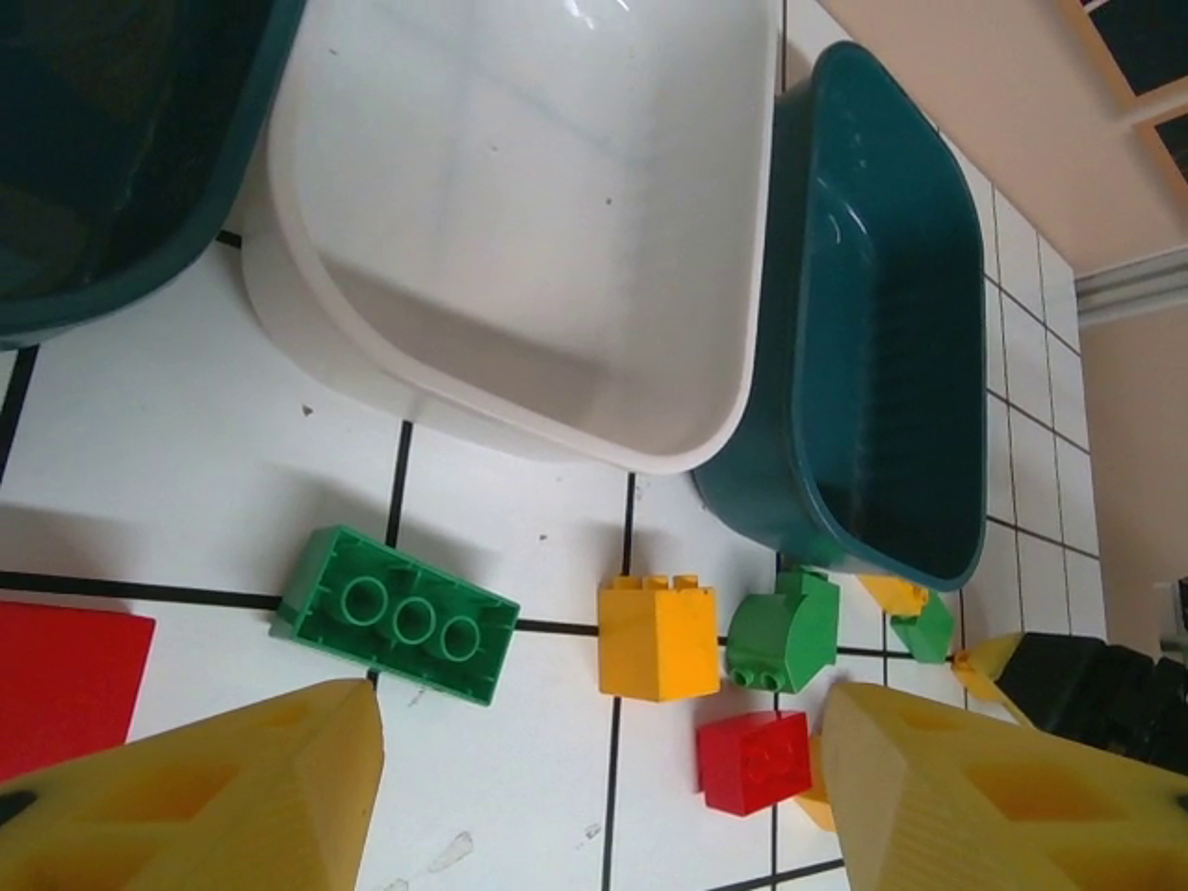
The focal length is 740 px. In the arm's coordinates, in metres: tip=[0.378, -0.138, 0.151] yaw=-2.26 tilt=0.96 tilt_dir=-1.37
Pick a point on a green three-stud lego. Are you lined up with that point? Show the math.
Green three-stud lego: at (394, 615)
Going straight down, the gripper lands at: (248, 664)
Offset right in the picture ≈ 0.030 m
Offset up in the picture ≈ 0.013 m
Picture right, in the arm's axes = (cos(yaw), sin(yaw)) = (cos(-2.26), sin(-2.26)) = (-0.636, -0.772)
Picture up, in the arm's axes = (-sin(yaw), cos(yaw)) = (0.772, -0.636)
Move = offset right × picture right + offset up × picture up = 0.030 × (-0.636, -0.772) + 0.013 × (0.772, -0.636) = (-0.009, -0.031) m
New position = tip + move = (0.378, -0.138) + (-0.009, -0.031) = (0.369, -0.169) m
Distance to move = √((-0.009)² + (-0.031)²) = 0.032 m
Lined up (within 0.02 m)? 0.032 ≥ 0.02, so no
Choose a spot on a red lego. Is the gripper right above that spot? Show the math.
Red lego: at (754, 761)
Going straight down, the gripper lands at: (248, 664)
Offset right in the picture ≈ 0.186 m
Offset up in the picture ≈ -0.042 m
Picture right, in the arm's axes = (cos(yaw), sin(yaw)) = (cos(-2.26), sin(-2.26)) = (-0.636, -0.772)
Picture up, in the arm's axes = (-sin(yaw), cos(yaw)) = (0.772, -0.636)
Move = offset right × picture right + offset up × picture up = 0.186 × (-0.636, -0.772) + (-0.042) × (0.772, -0.636) = (-0.151, -0.117) m
New position = tip + move = (0.378, -0.138) + (-0.151, -0.117) = (0.227, -0.255) m
Distance to move = √((-0.151)² + (-0.117)²) = 0.191 m
Lined up (within 0.02 m)? 0.191 ≥ 0.02, so no
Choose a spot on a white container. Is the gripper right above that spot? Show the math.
White container: at (539, 418)
Going straight down, the gripper lands at: (248, 664)
Offset right in the picture ≈ 0.045 m
Offset up in the picture ≈ 0.063 m
Picture right, in the arm's axes = (cos(yaw), sin(yaw)) = (cos(-2.26), sin(-2.26)) = (-0.636, -0.772)
Picture up, in the arm's axes = (-sin(yaw), cos(yaw)) = (0.772, -0.636)
Move = offset right × picture right + offset up × picture up = 0.045 × (-0.636, -0.772) + 0.063 × (0.772, -0.636) = (0.020, -0.075) m
New position = tip + move = (0.378, -0.138) + (0.020, -0.075) = (0.398, -0.213) m
Distance to move = √(0.020² + (-0.075)²) = 0.078 m
Lined up (within 0.02 m)? 0.078 ≥ 0.02, so no
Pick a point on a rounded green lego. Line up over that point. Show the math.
Rounded green lego: at (784, 632)
Going straight down, the gripper lands at: (248, 664)
Offset right in the picture ≈ 0.202 m
Offset up in the picture ≈ 0.007 m
Picture right, in the arm's axes = (cos(yaw), sin(yaw)) = (cos(-2.26), sin(-2.26)) = (-0.636, -0.772)
Picture up, in the arm's axes = (-sin(yaw), cos(yaw)) = (0.772, -0.636)
Move = offset right × picture right + offset up × picture up = 0.202 × (-0.636, -0.772) + 0.007 × (0.772, -0.636) = (-0.123, -0.160) m
New position = tip + move = (0.378, -0.138) + (-0.123, -0.160) = (0.255, -0.298) m
Distance to move = √((-0.123)² + (-0.160)²) = 0.202 m
Lined up before moving (within 0.02 m)? 0.202 ≥ 0.02, so no
